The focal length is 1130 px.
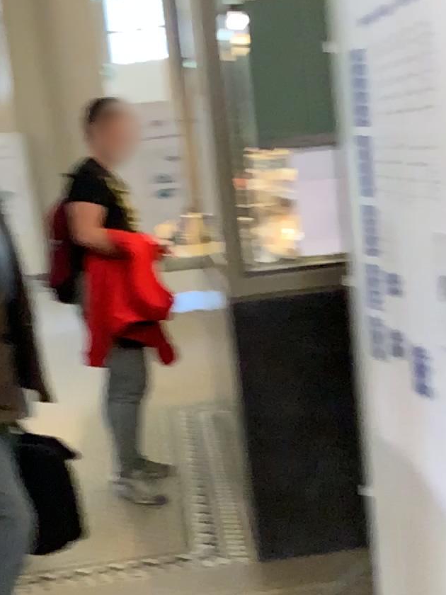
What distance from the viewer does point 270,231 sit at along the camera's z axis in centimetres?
372

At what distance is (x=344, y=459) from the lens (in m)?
3.86

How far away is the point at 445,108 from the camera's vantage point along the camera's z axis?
6.28ft

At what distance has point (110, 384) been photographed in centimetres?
485

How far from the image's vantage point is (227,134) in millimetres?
3718

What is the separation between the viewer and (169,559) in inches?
161

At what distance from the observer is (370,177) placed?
265 centimetres

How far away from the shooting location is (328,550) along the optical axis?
388 centimetres
